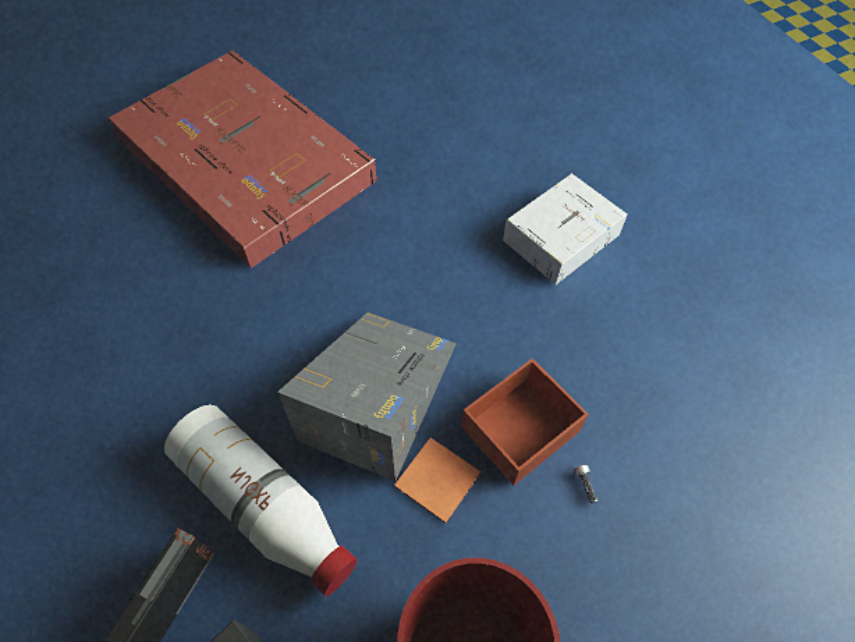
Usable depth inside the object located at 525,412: 0.030 meters
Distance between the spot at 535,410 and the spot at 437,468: 0.090 meters
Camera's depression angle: 58°
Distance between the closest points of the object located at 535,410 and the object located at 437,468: 0.013 meters
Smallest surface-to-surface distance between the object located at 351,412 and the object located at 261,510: 0.025 meters
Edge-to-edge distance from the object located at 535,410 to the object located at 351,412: 0.030 meters
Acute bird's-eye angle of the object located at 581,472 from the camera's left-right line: 76°
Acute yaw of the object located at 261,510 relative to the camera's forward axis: 50°
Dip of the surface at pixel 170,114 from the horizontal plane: 0°
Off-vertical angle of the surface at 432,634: 90°
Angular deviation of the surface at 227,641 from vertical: 90°
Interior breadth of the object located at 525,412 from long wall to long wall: 0.055 meters
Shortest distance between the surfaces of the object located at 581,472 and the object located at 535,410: 0.019 meters
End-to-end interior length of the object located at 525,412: 0.064 meters
